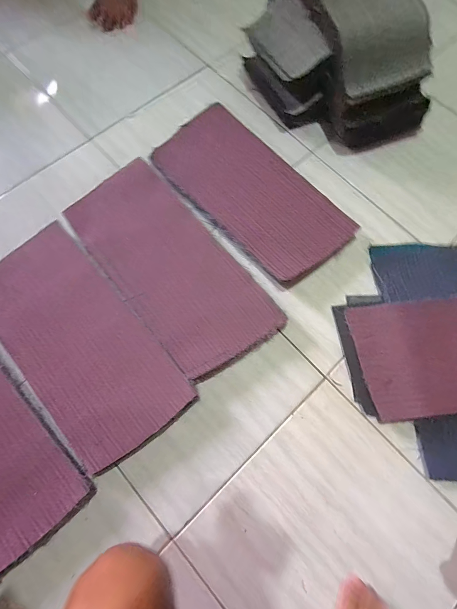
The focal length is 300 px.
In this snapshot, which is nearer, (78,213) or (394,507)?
(394,507)

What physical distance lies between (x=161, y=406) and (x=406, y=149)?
86.8 cm

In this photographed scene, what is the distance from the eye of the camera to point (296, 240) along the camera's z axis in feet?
2.149

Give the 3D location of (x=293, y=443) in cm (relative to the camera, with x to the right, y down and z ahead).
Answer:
(12.4, 26.8, 57.0)

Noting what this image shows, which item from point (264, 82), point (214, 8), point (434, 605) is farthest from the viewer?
point (214, 8)

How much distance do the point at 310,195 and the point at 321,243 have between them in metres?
0.131

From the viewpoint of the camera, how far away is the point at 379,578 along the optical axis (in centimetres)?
51.7

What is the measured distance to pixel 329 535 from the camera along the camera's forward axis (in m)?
0.535

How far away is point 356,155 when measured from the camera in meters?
0.778

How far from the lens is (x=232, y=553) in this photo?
1.685 ft

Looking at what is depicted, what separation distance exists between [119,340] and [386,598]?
660 millimetres

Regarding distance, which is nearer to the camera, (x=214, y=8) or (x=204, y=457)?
(x=204, y=457)

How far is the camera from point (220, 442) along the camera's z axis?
0.569 metres

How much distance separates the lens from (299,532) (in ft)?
1.746

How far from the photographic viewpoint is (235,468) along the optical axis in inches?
21.75

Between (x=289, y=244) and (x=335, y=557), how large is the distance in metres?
0.597

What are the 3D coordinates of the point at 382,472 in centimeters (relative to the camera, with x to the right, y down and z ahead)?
(29.2, 32.1, 56.4)

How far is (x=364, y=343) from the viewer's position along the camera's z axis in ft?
1.989

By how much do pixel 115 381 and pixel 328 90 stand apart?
818mm

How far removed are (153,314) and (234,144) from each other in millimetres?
474

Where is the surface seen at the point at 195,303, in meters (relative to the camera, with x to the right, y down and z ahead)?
(-0.067, -0.001, 0.598)

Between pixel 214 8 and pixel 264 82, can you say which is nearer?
pixel 264 82

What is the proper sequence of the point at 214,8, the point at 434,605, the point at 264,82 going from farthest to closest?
the point at 214,8
the point at 264,82
the point at 434,605
